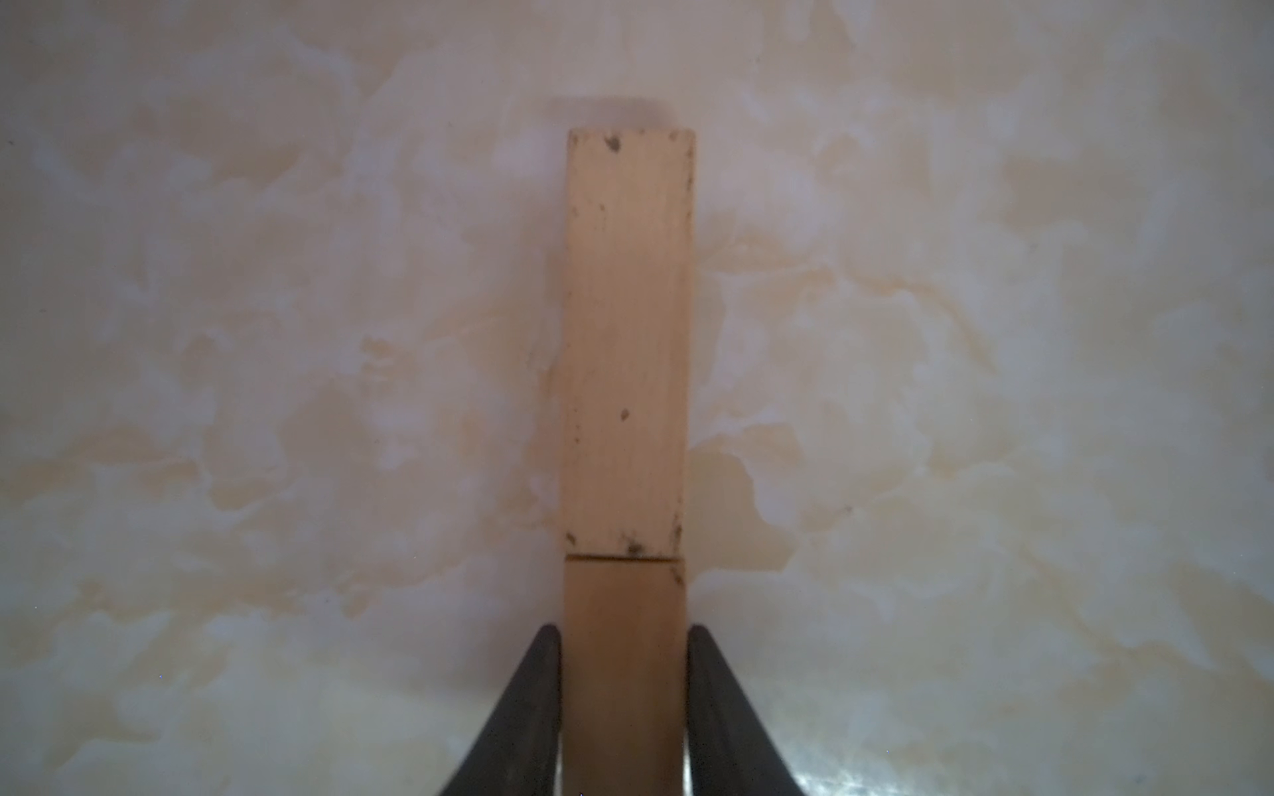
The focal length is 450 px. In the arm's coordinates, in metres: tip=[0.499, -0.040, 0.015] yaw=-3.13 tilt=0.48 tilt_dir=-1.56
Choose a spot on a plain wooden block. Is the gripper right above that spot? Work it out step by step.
Plain wooden block: at (624, 690)
Where the gripper would land: (624, 646)
Offset right in the picture ≈ 0.000 m
Offset up in the picture ≈ 0.001 m
Picture right, in the arm's axes = (cos(yaw), sin(yaw)) = (cos(-3.13), sin(-3.13)) = (-1.000, -0.012)
Picture up, in the arm's axes = (-sin(yaw), cos(yaw)) = (0.012, -1.000)
Move = offset right * picture right + offset up * picture up = 0.000 * (-1.000, -0.012) + 0.001 * (0.012, -1.000) = (0.000, -0.001) m
Target = tip + move = (0.499, -0.040) + (0.000, -0.001) = (0.499, -0.041) m
Length of the move = sqrt(0.000^2 + (-0.001)^2) = 0.001 m
Lined up (within 0.02 m)? 0.001 < 0.02, so yes
